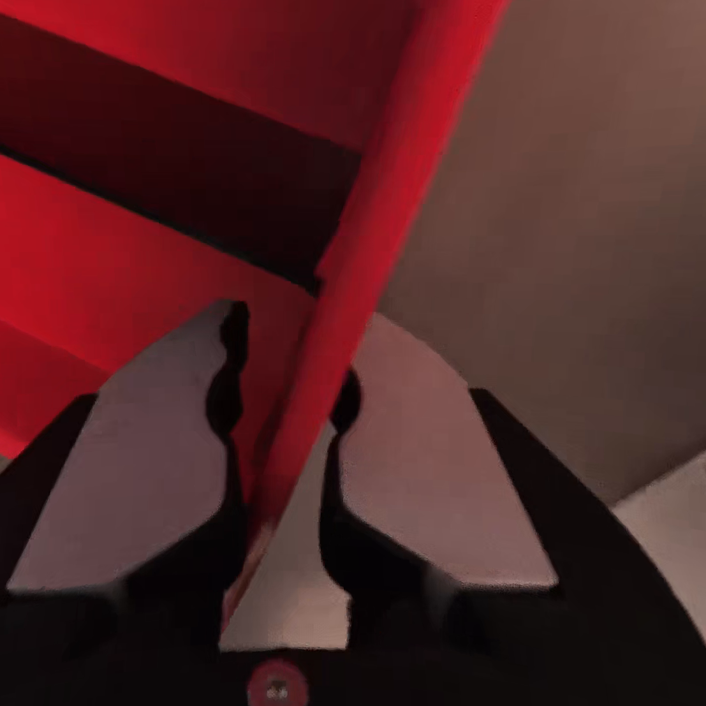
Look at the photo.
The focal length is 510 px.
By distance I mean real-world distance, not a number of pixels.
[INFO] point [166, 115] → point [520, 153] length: 91 mm
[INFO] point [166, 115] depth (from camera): 121 mm
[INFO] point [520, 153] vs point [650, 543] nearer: Point [520, 153]
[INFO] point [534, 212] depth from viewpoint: 145 mm
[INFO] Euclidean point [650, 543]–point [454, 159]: 148 mm
